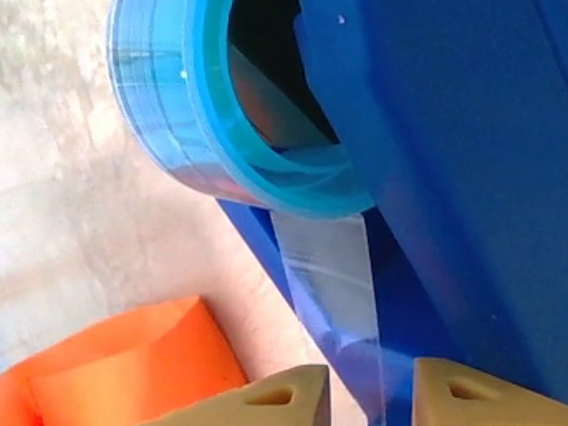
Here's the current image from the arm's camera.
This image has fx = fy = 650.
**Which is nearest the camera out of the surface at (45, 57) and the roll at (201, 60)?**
Comparing how far the surface at (45, 57) and the roll at (201, 60) are from the camera, the nearer is the roll at (201, 60).

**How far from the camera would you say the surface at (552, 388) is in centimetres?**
From the viewpoint of this photo, the surface at (552, 388) is 8 cm away.

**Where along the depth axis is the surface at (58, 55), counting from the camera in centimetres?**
The distance between the lens and the surface at (58, 55) is 33 cm.

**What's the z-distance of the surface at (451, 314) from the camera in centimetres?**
In camera coordinates, the surface at (451, 314) has a depth of 8 cm.

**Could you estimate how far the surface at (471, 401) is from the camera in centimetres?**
The surface at (471, 401) is at a depth of 8 cm.

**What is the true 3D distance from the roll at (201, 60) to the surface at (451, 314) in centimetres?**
Between the roll at (201, 60) and the surface at (451, 314), the distance is 4 cm.

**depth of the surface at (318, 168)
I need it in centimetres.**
The distance between the camera and the surface at (318, 168) comes out to 7 cm.

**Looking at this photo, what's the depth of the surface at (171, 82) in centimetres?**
The surface at (171, 82) appears at a camera distance of 7 cm.

